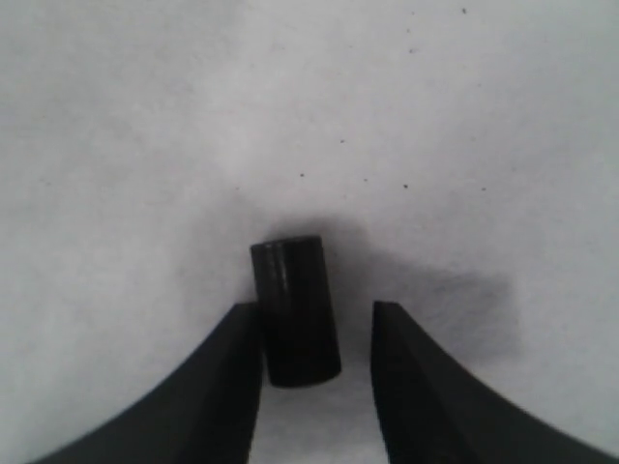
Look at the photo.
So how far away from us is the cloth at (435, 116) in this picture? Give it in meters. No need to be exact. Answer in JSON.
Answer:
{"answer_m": 0.13}
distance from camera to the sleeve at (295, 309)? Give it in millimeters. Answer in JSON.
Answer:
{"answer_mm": 109}
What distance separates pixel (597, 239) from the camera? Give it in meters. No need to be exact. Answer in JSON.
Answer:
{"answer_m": 0.14}
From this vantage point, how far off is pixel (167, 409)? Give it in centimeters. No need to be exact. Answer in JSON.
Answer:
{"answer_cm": 7}
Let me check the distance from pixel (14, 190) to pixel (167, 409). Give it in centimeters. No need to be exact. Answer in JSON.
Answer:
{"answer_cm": 8}
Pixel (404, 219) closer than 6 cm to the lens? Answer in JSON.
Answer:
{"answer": false}
